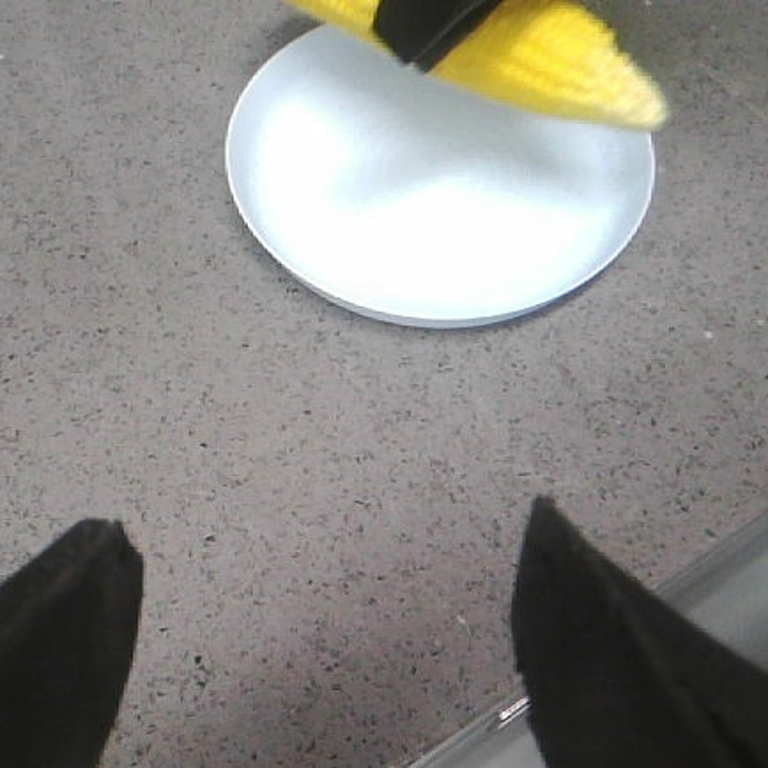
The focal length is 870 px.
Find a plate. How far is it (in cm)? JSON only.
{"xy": [429, 204], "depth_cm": 37.9}
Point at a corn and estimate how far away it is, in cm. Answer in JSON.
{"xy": [540, 53], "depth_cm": 31.0}
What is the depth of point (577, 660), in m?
0.099
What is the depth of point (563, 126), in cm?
39.9
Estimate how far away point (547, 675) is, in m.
0.108
